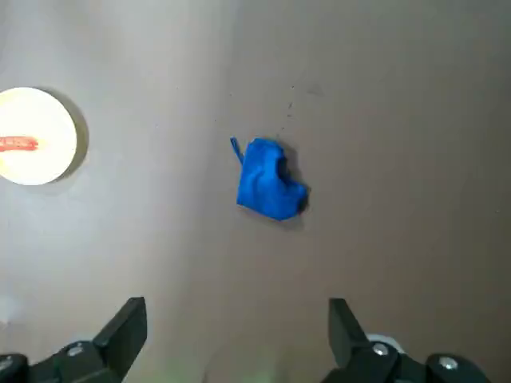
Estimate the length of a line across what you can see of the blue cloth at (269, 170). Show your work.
Real size ≈ 15.2 cm
Edge pixels: (266, 138), (274, 218)
Size in pixels = √((274 - 266)² + (218 - 138)²) = 80 px
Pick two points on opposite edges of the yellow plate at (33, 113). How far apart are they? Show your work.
Real size ≈ 18.2 cm
Edge pixels: (38, 89), (38, 184)
Size in pixels = 184 - 89 = 95 px
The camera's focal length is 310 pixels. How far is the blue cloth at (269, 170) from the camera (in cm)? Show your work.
Distance = focal length · real size / size in pixels = 310 · 15.2 / 80 = 58.9 cm
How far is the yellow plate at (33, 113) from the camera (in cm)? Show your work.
Distance = focal length · real size / size in pixels = 310 · 18.2 / 95 = 59.4 cm
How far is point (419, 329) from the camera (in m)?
0.654
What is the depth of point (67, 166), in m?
0.595
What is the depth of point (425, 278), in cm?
64.2
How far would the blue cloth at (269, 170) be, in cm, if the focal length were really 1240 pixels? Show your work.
Distance = focal length · real size / size in pixels = 1240 · 15.2 / 80 = 235.6 cm
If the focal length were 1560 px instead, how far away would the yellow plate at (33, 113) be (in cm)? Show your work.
Distance = focal length · real size / size in pixels = 1560 · 18.2 / 95 = 298.9 cm
